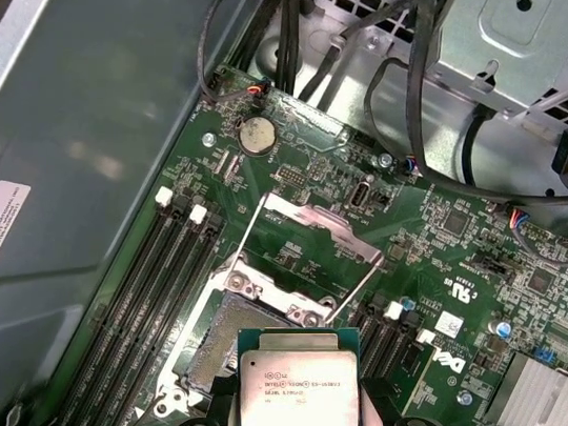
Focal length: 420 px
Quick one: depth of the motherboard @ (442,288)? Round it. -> 0.24 m
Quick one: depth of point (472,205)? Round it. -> 0.24 m
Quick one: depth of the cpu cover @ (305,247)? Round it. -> 0.23 m
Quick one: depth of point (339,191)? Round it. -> 0.24 m
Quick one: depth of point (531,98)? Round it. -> 0.16 m
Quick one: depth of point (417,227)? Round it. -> 0.24 m
